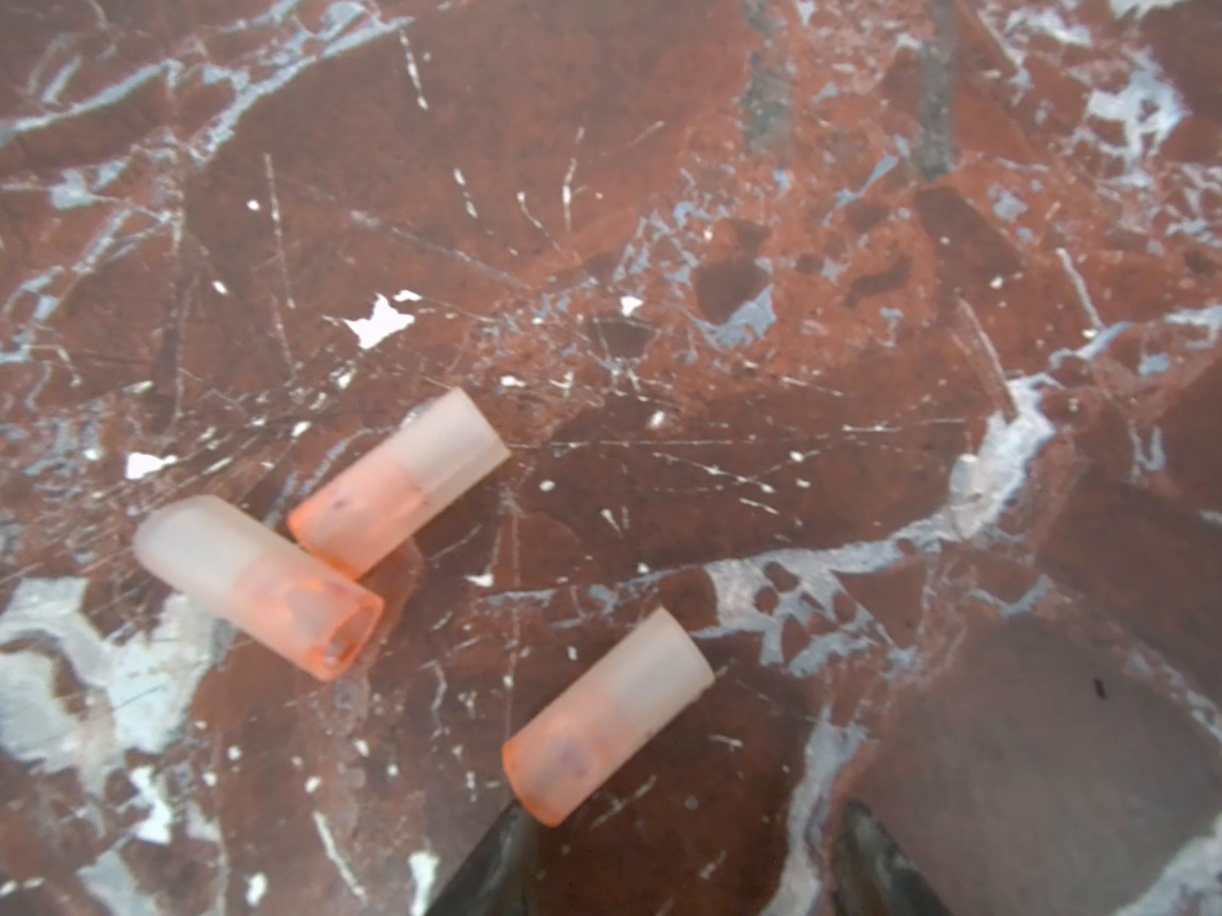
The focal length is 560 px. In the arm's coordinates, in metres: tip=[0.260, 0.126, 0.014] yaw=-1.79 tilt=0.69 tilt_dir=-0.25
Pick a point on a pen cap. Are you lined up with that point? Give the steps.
Pen cap: at (604, 717)
Spot straight below the gripper: (670, 813)
Error right in the image ~ -0.012 m
Error up in the image ~ 0.017 m
Image right, in the arm's axes = (cos(yaw), sin(yaw)) = (cos(-1.79), sin(-1.79)) = (-0.217, -0.976)
Image up, in the arm's axes = (-sin(yaw), cos(yaw)) = (0.976, -0.217)
Move = error right * image right + error up * image up = -0.012 * (-0.217, -0.976) + 0.017 * (0.976, -0.217) = (0.019, 0.008) m
New position = tip + move = (0.260, 0.126) + (0.019, 0.008) = (0.279, 0.134) m
Distance to move = sqrt(0.019**2 + 0.008**2) = 0.021 m
Lined up (within 0.02 m)? 0.021 >= 0.02, so no
